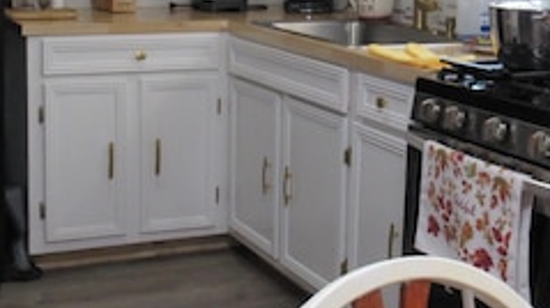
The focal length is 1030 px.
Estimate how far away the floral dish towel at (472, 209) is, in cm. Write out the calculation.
Edge pixels: (424, 141), (528, 297)
Physical size ≈ 41.0 cm
Size in the image = √((528 − 424)² + (297 − 141)²) = 187 px
Distance from the camera = focal length × physical size / size in the image = 1030 × 41.0 / 187 = 225.8 cm
